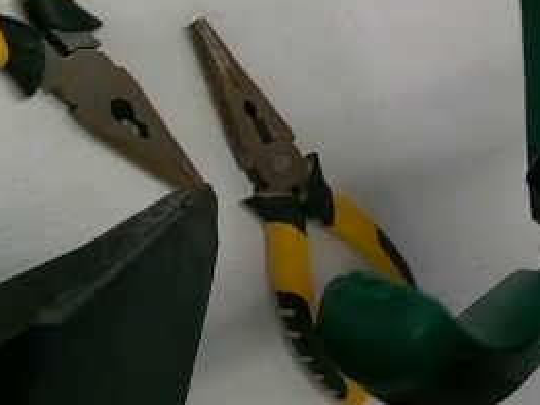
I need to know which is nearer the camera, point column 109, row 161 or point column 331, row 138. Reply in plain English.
Point column 109, row 161, it seems.
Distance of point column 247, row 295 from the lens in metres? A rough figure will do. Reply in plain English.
Around 0.31 meters.
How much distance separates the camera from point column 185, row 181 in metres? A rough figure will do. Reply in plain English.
Close to 0.29 meters.
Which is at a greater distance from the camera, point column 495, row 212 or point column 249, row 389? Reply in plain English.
That would be point column 495, row 212.
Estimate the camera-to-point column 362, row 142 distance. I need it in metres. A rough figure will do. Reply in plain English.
Roughly 0.33 meters.
